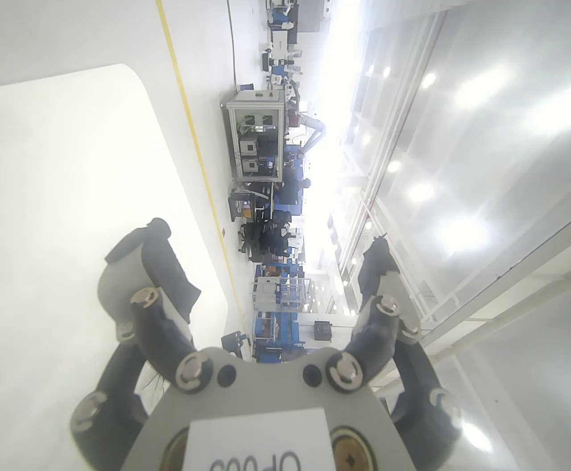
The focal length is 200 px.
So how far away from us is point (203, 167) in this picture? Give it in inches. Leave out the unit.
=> 90.7
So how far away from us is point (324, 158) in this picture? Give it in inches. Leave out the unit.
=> 259.5
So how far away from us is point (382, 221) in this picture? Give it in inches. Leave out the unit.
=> 228.7
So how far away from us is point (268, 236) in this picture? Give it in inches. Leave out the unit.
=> 182.4
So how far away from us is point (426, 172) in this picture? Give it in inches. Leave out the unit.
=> 175.0
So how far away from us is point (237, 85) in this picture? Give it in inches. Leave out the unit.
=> 142.4
